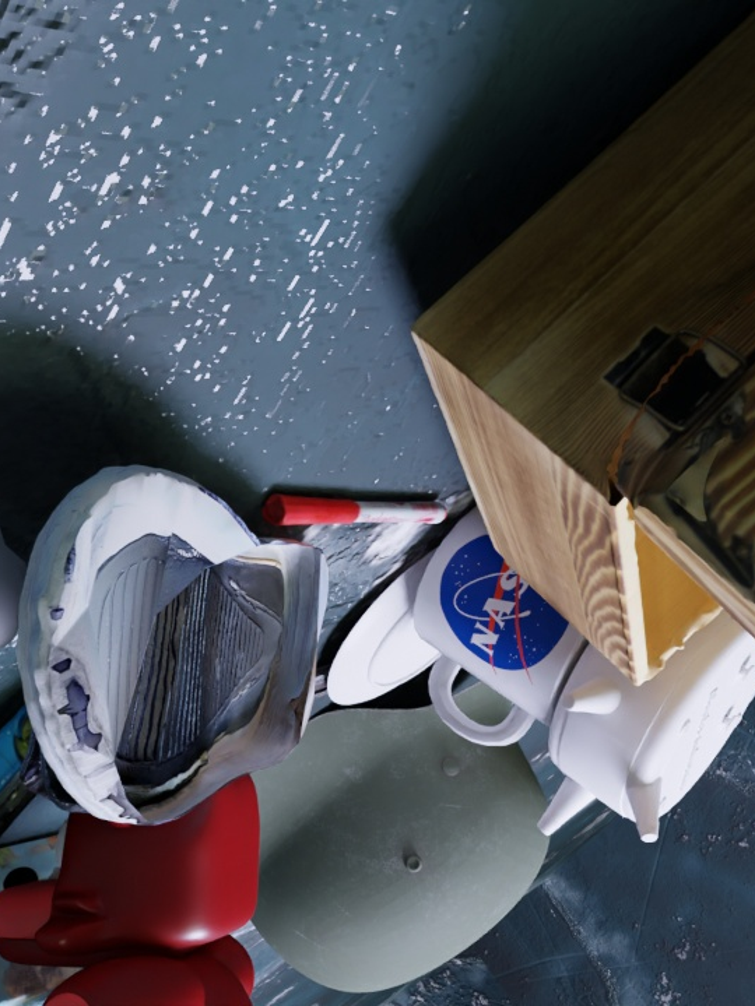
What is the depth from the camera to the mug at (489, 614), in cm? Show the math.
Opposite edges: (424, 567), (550, 717)
Actual size across the line of sight ≈ 10.2 cm
Apparent size = √((550 - 424)² + (717 - 567)²) = 196 px
Focal length ≈ 1280 px
Distance from the camera = focal length · actual size / apparent size = 1280 · 10.2 / 196 = 66.6 cm
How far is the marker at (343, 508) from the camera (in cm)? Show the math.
Opposite edges: (262, 509), (445, 517)
Actual size across the line of sight ≈ 8.1 cm
Apparent size = √((445 - 262)² + (517 - 509)²) = 183 px
Distance from the camera = focal length · actual size / apparent size = 1280 · 8.1 / 183 = 56.7 cm
